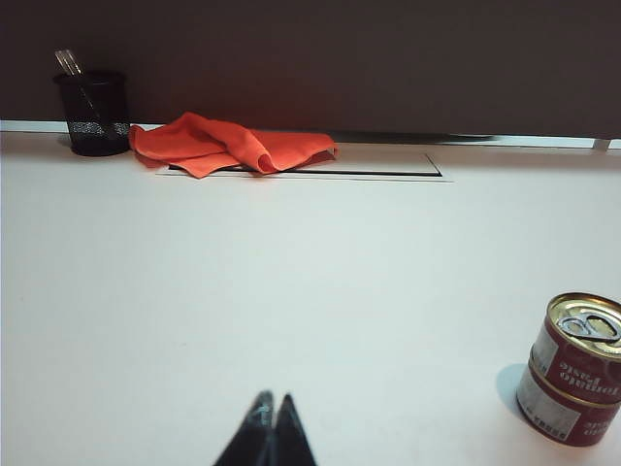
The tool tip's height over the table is fifteen centimetres.
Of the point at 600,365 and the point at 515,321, the point at 600,365 is higher.
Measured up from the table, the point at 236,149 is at two centimetres.
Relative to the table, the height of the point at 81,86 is ten centimetres.
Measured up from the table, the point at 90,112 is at six centimetres.
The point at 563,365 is six centimetres above the table.
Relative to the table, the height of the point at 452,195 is zero centimetres.
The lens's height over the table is twenty-three centimetres.
